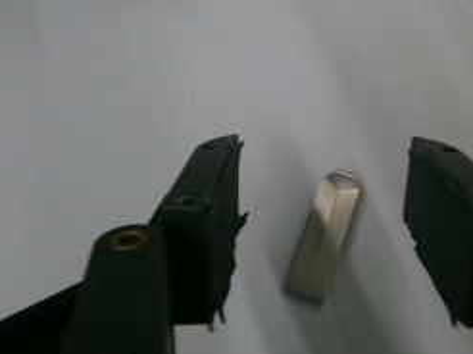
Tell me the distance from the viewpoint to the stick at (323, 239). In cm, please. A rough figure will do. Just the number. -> 12
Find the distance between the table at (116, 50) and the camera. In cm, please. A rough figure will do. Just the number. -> 16
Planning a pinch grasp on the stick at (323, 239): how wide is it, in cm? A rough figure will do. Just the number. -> 1
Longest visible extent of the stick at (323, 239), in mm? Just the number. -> 39
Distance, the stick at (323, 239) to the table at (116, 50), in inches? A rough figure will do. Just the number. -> 4
